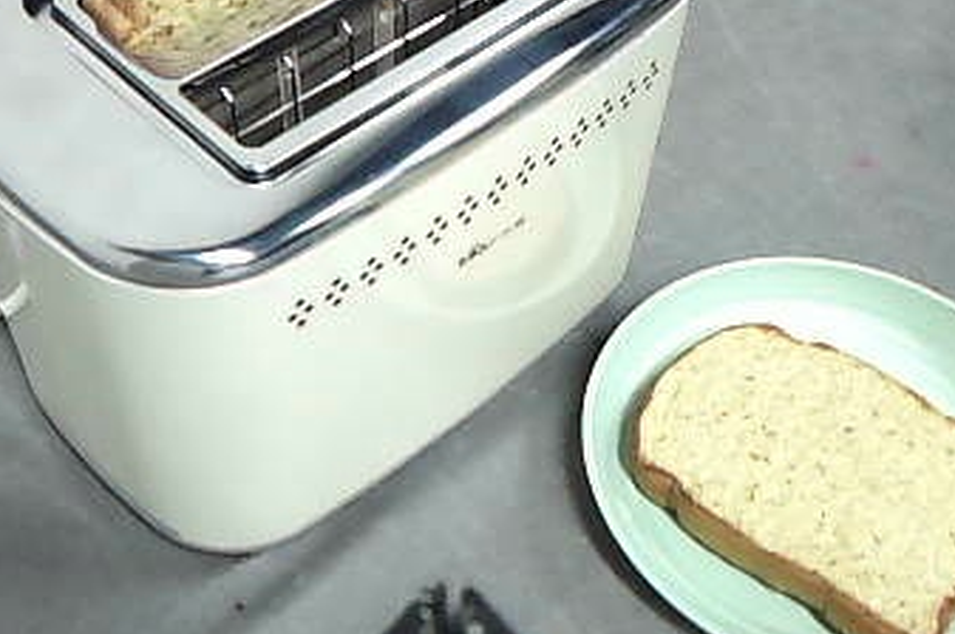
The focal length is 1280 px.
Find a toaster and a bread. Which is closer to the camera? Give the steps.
Toaster: pixel (279, 258), depth ~ 36.0 cm
Bread: pixel (797, 457), depth ~ 50.4 cm
Compare the depths: 36.0 < 50.4
Closer: toaster
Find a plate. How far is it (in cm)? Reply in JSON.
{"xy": [911, 329], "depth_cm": 56.6}
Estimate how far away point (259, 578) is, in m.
0.494
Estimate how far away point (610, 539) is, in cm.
50.9
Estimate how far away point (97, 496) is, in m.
0.514
